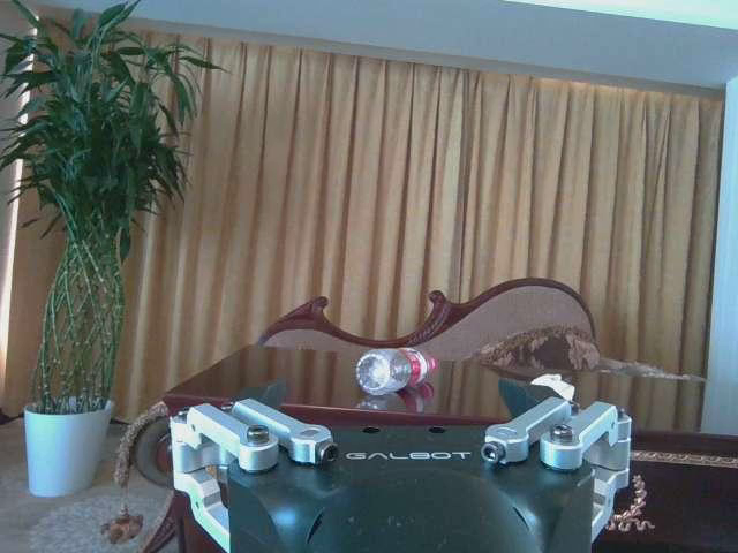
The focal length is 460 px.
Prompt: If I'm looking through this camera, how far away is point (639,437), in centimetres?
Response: 59.9

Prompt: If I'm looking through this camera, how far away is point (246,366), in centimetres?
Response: 75.9

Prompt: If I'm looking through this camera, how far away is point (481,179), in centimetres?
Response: 282.4

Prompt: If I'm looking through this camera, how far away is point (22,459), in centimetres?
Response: 214.1

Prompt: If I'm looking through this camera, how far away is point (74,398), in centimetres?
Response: 209.0

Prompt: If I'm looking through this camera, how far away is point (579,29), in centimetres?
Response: 217.1

